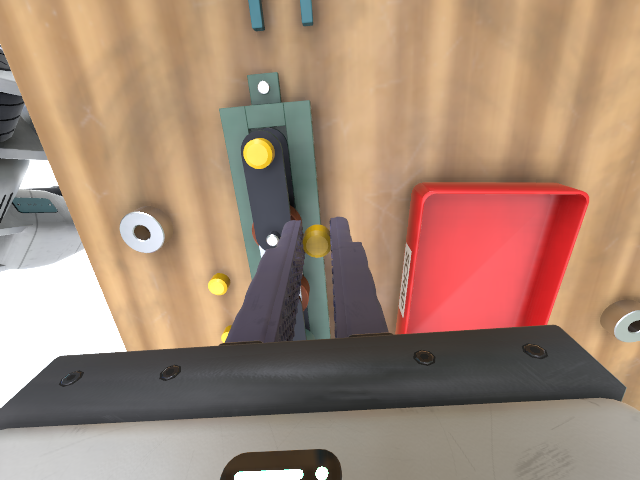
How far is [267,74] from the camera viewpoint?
0.774ft

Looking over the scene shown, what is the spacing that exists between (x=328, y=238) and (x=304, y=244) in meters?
0.016

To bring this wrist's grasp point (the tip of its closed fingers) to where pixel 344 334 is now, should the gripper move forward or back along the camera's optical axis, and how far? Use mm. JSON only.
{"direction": "back", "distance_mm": 113}

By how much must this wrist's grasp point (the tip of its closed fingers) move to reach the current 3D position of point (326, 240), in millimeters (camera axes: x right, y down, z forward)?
(6, 3, -14)

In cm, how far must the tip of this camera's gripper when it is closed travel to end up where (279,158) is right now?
6.0

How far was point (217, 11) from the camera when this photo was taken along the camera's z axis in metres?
0.225

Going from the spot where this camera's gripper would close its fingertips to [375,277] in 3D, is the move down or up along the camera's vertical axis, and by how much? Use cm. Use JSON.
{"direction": "down", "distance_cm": 4.0}

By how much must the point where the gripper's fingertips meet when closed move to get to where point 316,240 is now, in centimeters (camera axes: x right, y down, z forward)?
(0.0, 0.3, -1.4)

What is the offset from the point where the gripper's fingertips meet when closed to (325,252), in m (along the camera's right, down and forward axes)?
(0.005, 0.011, -0.010)

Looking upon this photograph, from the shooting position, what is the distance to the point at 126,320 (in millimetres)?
334

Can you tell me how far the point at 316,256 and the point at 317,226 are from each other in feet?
0.064

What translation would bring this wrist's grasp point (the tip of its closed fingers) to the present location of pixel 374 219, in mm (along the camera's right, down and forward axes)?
(52, -16, 76)

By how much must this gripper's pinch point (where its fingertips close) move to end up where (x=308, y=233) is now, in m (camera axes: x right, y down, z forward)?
(-0.006, -0.001, -0.014)

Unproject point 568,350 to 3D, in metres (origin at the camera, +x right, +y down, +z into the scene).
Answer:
(0.054, 0.024, 0.067)

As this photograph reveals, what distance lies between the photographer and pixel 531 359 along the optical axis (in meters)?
0.066

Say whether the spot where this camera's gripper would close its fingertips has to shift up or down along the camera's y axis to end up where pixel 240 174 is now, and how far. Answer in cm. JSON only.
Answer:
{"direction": "up", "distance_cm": 5.1}

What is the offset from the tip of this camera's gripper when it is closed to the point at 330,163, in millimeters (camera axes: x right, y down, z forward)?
(11, -63, 57)

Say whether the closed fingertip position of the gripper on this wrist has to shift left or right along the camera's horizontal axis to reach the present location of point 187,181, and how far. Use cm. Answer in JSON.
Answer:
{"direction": "left", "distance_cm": 11.6}

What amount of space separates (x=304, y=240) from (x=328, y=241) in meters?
0.015

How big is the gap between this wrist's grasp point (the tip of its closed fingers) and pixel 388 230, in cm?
10.3
